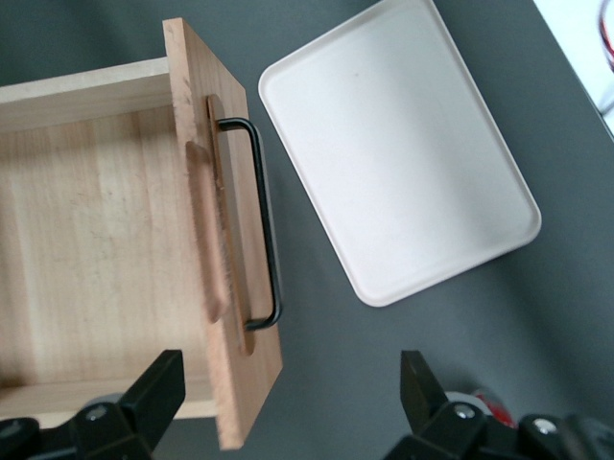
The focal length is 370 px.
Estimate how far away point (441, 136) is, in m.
0.517
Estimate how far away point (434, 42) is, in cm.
51.3
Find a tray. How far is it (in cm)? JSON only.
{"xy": [418, 192], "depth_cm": 52.4}
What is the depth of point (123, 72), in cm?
30.9
